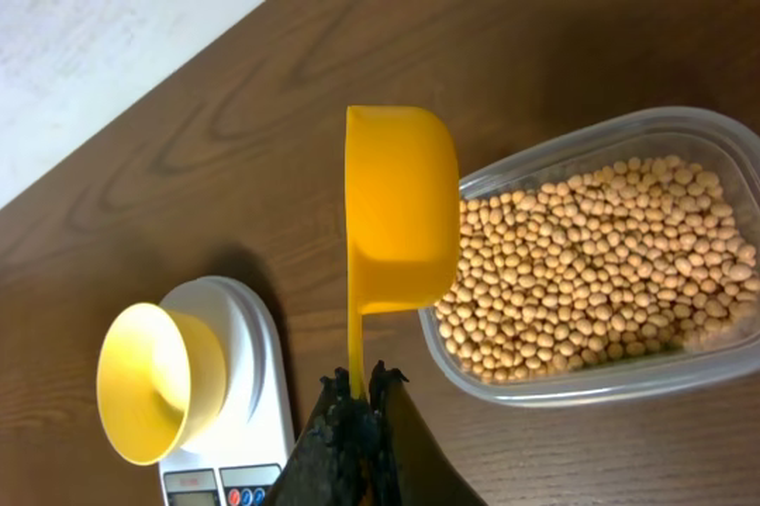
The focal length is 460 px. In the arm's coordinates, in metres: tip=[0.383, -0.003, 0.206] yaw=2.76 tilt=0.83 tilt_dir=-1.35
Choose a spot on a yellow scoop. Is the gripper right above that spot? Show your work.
Yellow scoop: at (399, 211)
Where the gripper would land: (511, 385)
Gap right in the picture ≈ 0.010 m (measured in the arm's xy plane; from this camera angle, the point appears left of the landing spot)
Gap up in the picture ≈ 0.044 m
Picture right, in the arm's axes = (cos(yaw), sin(yaw)) = (cos(2.76), sin(2.76)) = (-0.928, 0.372)
Picture up, in the arm's axes = (-sin(yaw), cos(yaw)) = (-0.372, -0.928)
Move = gap right × picture right + gap up × picture up = 0.010 × (-0.928, 0.372) + 0.044 × (-0.372, -0.928) = (-0.026, -0.037) m
Goal = tip + move = (0.383, -0.003) + (-0.026, -0.037) = (0.357, -0.040) m
Length of the move = √((-0.026)² + (-0.037)²) = 0.045 m
Lined up (within 0.02 m)? 0.045 ≥ 0.02, so no
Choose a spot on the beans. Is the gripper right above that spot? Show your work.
Beans: at (594, 267)
Where the gripper would land: (511, 385)
Gap right in the picture ≈ 0.039 m
Gap up in the picture ≈ 0.056 m
Picture right, in the arm's axes = (cos(yaw), sin(yaw)) = (cos(2.76), sin(2.76)) = (-0.928, 0.372)
Picture up, in the arm's axes = (-sin(yaw), cos(yaw)) = (-0.372, -0.928)
Move = gap right × picture right + gap up × picture up = 0.039 × (-0.928, 0.372) + 0.056 × (-0.372, -0.928) = (-0.057, -0.037) m
Goal = tip + move = (0.383, -0.003) + (-0.057, -0.037) = (0.326, -0.040) m
Length of the move = √((-0.057)² + (-0.037)²) = 0.068 m
Lined up (within 0.02 m)? 0.068 ≥ 0.02, so no
